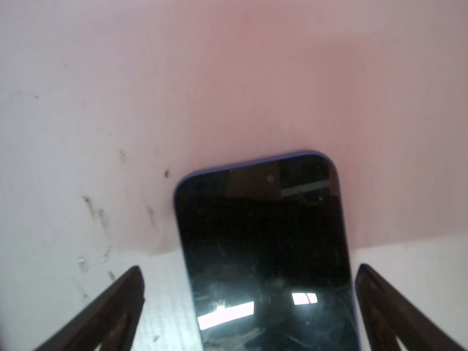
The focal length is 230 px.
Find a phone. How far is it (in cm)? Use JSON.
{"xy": [259, 214], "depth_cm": 10.6}
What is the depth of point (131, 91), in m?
0.104
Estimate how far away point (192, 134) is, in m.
0.106
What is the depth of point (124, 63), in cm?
10.3
